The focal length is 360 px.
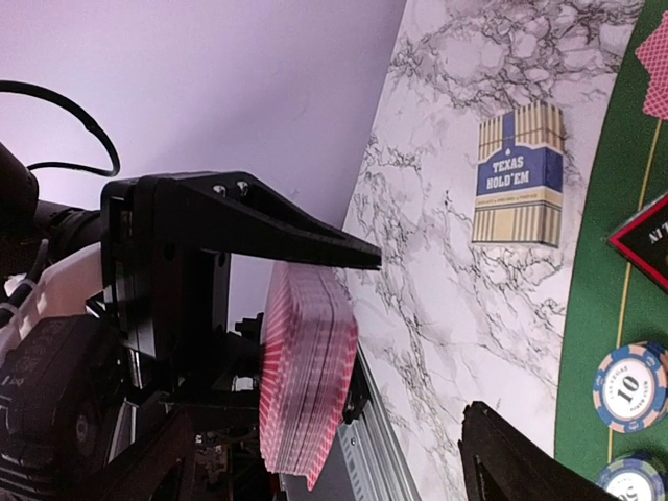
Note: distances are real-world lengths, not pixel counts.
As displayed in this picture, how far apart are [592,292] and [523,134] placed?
0.346 ft

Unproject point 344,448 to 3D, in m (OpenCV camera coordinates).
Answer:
(0.026, 0.266, 0.428)

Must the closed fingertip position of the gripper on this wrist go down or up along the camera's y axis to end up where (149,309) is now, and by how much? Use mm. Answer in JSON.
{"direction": "up", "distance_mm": 30}

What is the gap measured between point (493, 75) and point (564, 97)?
0.086 m

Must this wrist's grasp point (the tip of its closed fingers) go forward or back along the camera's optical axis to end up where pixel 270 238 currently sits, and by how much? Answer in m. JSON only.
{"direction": "forward", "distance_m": 0.023}

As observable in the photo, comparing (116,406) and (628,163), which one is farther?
(628,163)

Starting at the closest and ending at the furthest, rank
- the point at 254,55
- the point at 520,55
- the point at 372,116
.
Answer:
the point at 520,55 < the point at 254,55 < the point at 372,116

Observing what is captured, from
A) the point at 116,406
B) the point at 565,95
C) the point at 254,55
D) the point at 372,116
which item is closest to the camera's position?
the point at 116,406

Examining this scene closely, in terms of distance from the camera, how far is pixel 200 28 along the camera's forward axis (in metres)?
0.439

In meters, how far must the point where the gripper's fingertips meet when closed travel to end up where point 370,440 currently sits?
0.331

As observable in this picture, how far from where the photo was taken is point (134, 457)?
64 mm

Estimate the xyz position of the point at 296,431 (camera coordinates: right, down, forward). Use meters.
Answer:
(-0.008, 0.052, 0.093)

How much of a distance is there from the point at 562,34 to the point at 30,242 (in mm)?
338

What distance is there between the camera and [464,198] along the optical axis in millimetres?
282

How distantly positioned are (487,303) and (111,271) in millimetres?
232

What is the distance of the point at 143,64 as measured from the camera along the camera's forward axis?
0.446 metres

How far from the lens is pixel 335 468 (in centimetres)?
44.6

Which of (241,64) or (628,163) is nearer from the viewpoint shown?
(628,163)

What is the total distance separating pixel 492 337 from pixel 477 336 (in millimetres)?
16

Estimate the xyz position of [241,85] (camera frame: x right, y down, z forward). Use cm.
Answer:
(-12.6, -24.5, 49.4)

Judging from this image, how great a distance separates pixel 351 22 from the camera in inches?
18.50

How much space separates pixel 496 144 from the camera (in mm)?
221

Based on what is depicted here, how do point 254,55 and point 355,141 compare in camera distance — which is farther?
point 355,141

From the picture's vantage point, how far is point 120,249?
0.380 ft

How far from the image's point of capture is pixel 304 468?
0.098 meters

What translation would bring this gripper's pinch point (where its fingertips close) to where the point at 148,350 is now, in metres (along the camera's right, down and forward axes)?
(-0.069, -0.013, 0.029)

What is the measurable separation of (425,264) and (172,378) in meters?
0.250
